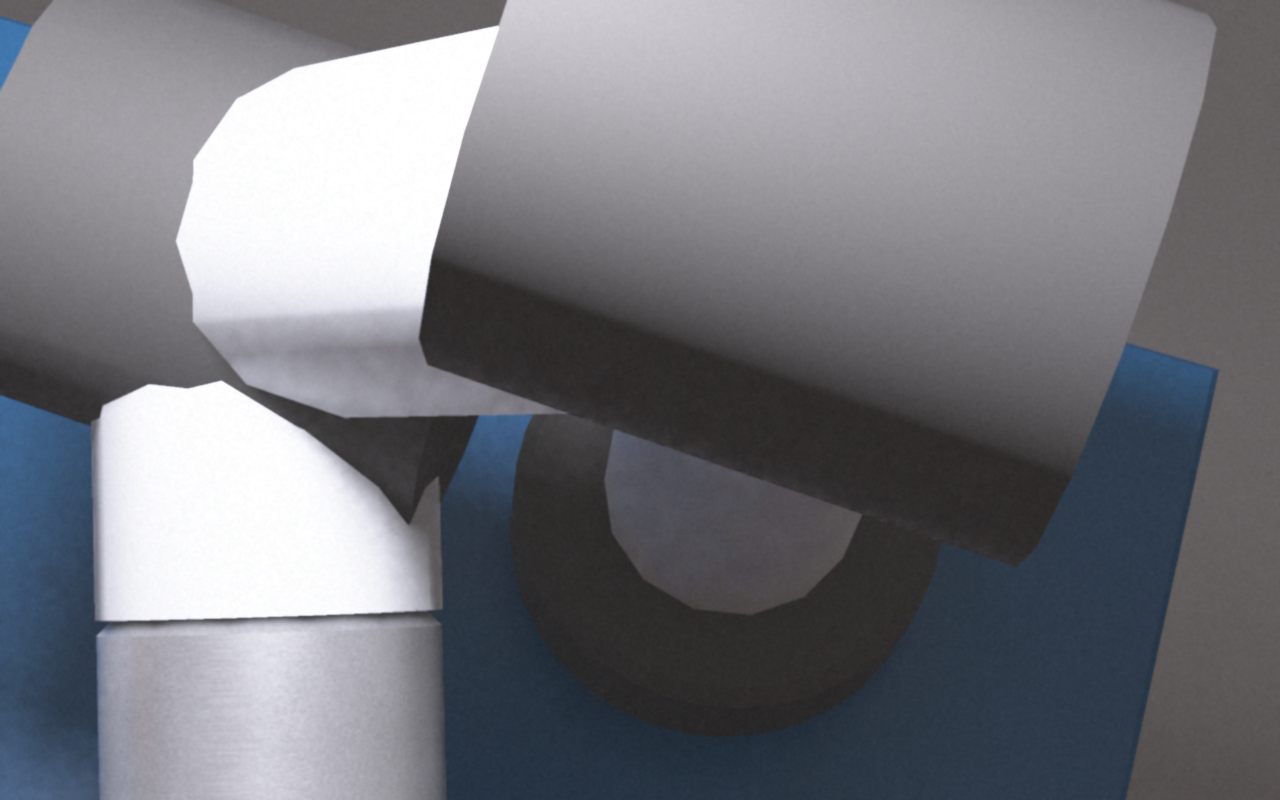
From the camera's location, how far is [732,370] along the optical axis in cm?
38.3

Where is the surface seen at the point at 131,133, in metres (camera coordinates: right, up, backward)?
(-0.091, 0.048, -0.501)

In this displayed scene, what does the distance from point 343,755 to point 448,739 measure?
222 mm

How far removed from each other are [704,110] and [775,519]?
0.281 meters

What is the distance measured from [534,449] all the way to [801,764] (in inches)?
4.27

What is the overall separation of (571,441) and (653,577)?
1.73 inches

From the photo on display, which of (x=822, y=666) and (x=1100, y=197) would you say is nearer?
(x=1100, y=197)

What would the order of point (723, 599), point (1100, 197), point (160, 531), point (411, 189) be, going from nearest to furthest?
1. point (1100, 197)
2. point (411, 189)
3. point (160, 531)
4. point (723, 599)

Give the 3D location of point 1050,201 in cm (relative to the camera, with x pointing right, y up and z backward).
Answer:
(5.4, 2.6, -37.0)

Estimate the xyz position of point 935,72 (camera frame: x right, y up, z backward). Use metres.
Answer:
(0.040, 0.044, -0.375)

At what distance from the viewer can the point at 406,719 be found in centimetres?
51.7

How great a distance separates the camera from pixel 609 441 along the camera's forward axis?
72.4cm

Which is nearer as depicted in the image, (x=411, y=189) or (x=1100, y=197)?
(x=1100, y=197)

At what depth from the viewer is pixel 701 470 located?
0.630 meters

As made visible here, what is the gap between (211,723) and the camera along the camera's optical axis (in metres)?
0.503

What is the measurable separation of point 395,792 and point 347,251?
112 mm

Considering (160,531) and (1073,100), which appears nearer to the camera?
(1073,100)

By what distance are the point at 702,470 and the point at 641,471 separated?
3.5cm

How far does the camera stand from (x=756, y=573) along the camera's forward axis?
0.680m

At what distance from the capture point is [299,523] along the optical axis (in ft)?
1.659

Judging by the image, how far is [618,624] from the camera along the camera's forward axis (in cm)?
70.6

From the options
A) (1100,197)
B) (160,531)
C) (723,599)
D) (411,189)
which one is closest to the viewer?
(1100,197)

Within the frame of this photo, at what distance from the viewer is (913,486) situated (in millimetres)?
391
